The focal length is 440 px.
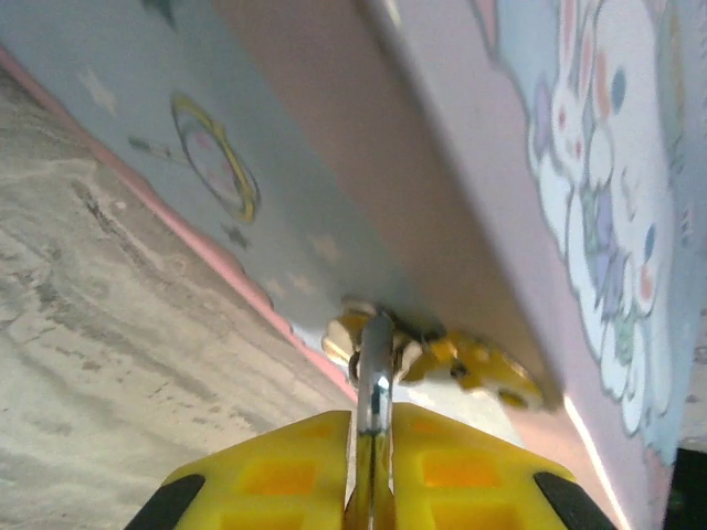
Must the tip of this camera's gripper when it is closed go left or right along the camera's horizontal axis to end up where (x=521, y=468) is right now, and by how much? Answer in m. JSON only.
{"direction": "right", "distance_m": 0.023}

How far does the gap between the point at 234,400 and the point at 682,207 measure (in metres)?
0.121

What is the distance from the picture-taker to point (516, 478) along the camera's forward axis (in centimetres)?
6.1

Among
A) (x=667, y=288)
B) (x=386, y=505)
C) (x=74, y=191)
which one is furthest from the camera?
(x=667, y=288)

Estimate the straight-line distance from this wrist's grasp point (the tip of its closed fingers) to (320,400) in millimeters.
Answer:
37

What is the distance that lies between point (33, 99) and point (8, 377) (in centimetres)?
4.9

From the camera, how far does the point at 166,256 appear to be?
94mm

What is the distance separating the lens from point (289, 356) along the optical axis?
4.66 inches

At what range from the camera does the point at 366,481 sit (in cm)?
6.4

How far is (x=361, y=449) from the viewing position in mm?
68

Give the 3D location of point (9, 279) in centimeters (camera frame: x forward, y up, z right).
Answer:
(7.5, -0.2, -6.1)

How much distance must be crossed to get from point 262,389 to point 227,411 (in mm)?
11

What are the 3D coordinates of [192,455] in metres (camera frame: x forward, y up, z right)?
(0.100, -0.044, -0.039)

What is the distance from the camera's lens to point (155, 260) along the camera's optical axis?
9.2 centimetres

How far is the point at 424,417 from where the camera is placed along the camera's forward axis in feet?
0.268

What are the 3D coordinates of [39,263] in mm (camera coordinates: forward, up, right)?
(78, 0, -58)

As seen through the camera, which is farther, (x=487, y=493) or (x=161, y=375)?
(x=161, y=375)

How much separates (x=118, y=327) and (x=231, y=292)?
1.01 inches

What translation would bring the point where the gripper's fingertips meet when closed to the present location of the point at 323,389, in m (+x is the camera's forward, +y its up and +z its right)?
(0.034, -0.001, -0.012)

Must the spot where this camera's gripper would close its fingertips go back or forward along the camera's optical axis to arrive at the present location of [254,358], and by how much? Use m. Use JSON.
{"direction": "forward", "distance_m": 0.018}

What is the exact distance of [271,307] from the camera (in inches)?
4.20

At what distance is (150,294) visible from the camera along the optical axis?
92 mm

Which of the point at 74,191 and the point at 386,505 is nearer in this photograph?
the point at 386,505

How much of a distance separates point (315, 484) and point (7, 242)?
0.219 ft

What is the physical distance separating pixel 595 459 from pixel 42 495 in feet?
0.349

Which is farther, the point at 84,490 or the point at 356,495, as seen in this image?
the point at 84,490

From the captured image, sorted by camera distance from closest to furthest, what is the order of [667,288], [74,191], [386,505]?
[386,505]
[74,191]
[667,288]
